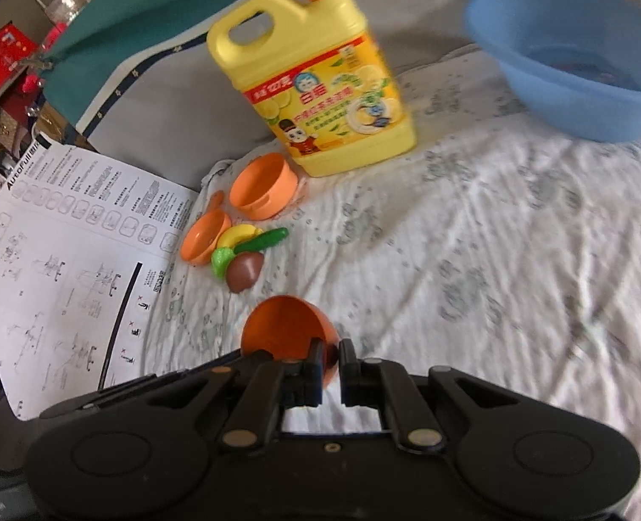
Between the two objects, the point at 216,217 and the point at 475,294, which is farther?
the point at 216,217

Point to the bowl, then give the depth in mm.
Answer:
(283, 329), 167 mm

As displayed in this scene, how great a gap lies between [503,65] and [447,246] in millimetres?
201

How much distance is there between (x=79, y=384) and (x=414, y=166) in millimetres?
570

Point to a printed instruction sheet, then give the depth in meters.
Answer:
(65,244), 0.447 meters

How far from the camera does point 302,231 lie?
347 mm

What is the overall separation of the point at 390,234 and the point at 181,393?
0.243 m

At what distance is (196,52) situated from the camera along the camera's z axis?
384mm

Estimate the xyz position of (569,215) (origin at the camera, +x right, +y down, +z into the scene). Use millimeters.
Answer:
(207, -40, 201)

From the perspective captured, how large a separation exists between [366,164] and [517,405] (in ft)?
1.065

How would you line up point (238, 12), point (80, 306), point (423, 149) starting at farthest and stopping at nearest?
1. point (80, 306)
2. point (423, 149)
3. point (238, 12)

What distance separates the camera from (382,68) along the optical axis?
25.7 centimetres

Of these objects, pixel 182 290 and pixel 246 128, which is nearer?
pixel 182 290

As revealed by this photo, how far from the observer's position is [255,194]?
17.10 inches

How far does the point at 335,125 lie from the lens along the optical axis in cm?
30.8

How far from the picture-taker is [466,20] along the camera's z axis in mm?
230

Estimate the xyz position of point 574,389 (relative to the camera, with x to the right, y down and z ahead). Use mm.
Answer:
(170, 85, 146)

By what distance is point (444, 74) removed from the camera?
0.328 metres

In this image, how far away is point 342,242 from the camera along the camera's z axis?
0.313 m
